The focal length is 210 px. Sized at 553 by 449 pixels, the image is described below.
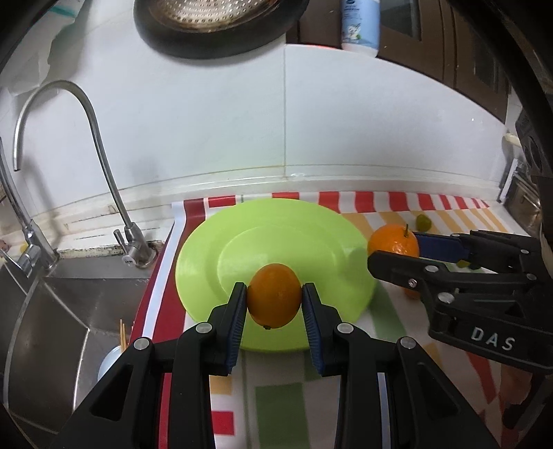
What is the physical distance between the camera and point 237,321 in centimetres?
8.7

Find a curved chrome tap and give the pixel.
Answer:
(95, 130)

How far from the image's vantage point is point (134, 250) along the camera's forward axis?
0.231 m

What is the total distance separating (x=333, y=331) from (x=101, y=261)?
0.361 m

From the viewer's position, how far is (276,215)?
0.955 ft

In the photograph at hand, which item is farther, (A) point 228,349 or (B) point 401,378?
(A) point 228,349

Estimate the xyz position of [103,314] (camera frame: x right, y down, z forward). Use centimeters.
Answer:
(-22.8, 10.7, 20.1)

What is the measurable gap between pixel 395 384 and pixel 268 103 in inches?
11.75

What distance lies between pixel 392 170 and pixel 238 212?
277 mm

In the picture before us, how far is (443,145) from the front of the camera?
29.2 cm

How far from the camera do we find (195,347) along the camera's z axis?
0.063m

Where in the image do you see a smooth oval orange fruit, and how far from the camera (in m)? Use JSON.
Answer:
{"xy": [274, 295], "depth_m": 0.109}

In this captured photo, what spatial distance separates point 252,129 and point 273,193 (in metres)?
0.100

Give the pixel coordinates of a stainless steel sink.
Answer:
(52, 311)

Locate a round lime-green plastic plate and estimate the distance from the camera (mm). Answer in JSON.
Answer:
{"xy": [276, 235], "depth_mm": 272}

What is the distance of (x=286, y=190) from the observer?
31.5cm

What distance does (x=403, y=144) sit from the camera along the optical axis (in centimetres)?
29.3

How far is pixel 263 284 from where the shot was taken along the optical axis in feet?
0.369

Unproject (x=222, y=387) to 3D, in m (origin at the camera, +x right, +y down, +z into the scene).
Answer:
(-0.043, 0.128, 0.140)

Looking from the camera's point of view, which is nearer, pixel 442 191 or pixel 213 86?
pixel 213 86
